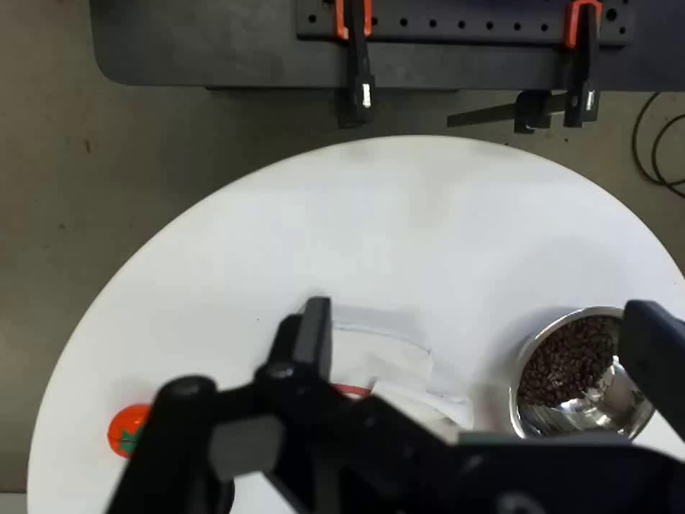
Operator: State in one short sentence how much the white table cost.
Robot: I can't tell the table's price from the photo.
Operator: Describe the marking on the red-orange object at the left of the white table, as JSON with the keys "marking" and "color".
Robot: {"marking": "leaf-like patch", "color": "green"}
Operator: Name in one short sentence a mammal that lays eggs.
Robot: The platypus is a mammal that lays eggs.
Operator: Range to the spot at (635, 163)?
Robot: 149.3 cm
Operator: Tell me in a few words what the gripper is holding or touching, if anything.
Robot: Can't tell; its fingertips overlap the white cloth
